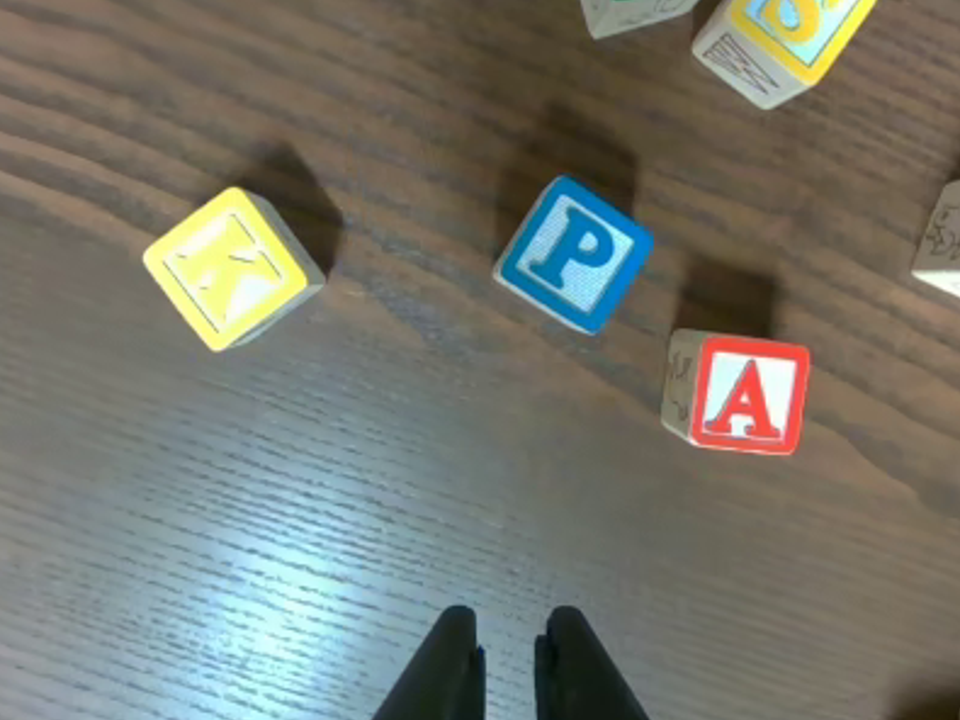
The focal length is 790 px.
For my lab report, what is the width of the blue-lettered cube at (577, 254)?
Approx. 31 mm.
